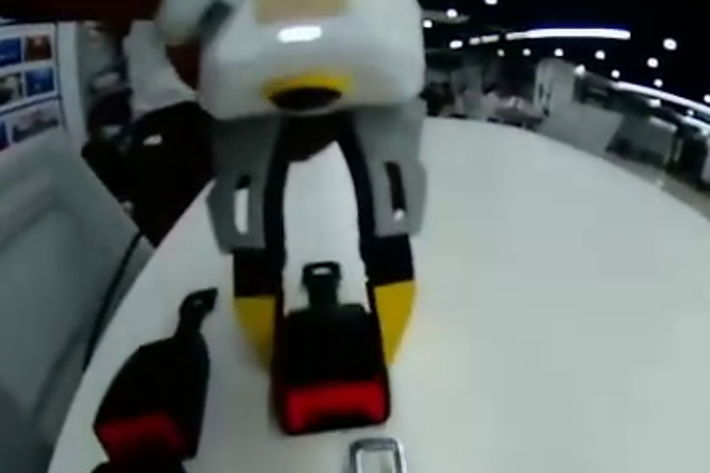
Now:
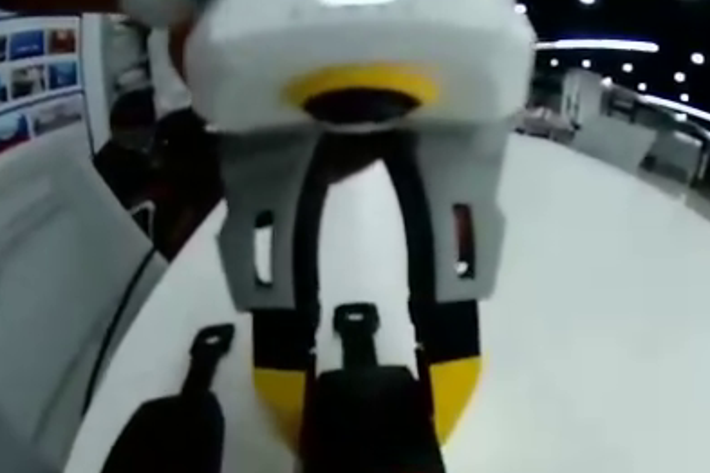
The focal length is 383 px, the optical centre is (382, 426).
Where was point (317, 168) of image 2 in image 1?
[282, 142]
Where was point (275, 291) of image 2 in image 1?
[250, 236]
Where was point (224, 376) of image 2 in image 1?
[210, 326]
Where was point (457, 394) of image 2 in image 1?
[399, 313]
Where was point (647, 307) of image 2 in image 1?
[598, 265]
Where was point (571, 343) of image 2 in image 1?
[519, 292]
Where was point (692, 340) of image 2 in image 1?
[643, 292]
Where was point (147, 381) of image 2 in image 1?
[141, 338]
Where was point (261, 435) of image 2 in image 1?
[241, 369]
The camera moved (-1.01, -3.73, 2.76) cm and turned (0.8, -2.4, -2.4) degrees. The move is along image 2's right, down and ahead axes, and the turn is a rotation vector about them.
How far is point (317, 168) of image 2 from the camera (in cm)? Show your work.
Match in image 1: (282, 142)
Lens distortion: too large to triangulate
Depth ≈ 10.2 cm
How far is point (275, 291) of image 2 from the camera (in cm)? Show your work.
Match in image 1: (250, 236)
Lens distortion: too large to triangulate
Depth ≈ 12.2 cm
